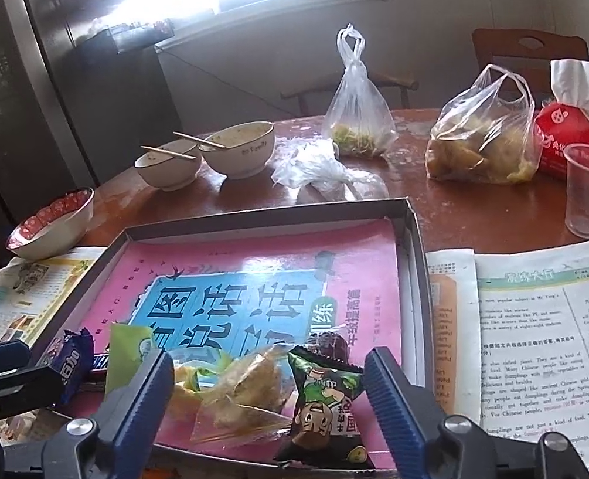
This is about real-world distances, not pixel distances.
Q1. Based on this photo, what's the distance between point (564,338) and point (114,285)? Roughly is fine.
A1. 40 centimeters

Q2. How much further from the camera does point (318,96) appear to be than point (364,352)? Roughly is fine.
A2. 103 centimeters

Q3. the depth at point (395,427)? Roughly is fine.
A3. 8 centimeters

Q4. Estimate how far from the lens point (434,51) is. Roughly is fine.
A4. 107 centimeters

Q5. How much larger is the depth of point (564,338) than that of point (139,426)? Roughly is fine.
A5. 11 centimeters

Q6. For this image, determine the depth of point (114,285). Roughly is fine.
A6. 33 centimeters

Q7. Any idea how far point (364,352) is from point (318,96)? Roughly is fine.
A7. 119 centimeters

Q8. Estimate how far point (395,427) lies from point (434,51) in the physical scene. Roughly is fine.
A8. 131 centimeters

